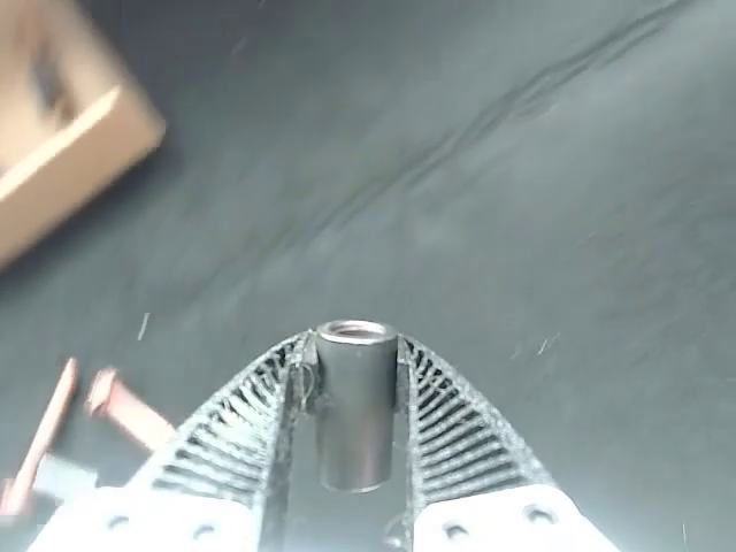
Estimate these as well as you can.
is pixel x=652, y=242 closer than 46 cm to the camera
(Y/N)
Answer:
Y.
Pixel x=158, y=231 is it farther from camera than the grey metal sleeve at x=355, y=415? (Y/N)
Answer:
Y.
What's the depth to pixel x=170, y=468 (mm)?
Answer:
86 mm.
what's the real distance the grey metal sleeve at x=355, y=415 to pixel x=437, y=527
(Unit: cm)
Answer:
4.8 cm.
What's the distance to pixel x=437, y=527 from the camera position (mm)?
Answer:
76 mm.
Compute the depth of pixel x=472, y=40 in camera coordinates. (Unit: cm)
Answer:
29.2 cm.
